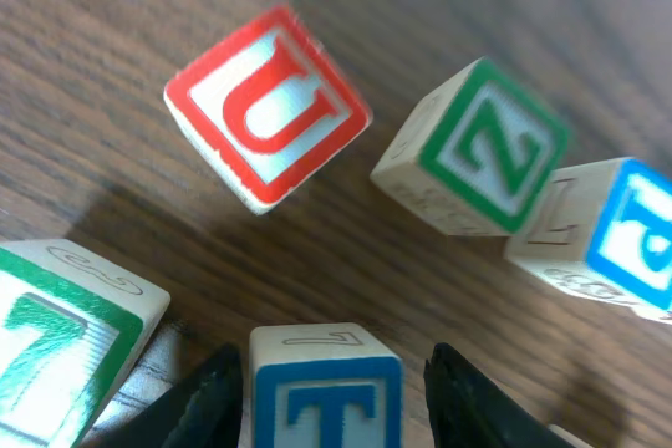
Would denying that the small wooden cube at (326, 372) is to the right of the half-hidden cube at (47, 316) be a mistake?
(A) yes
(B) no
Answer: A
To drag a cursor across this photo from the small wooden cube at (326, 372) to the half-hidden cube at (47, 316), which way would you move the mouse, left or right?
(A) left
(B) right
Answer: A
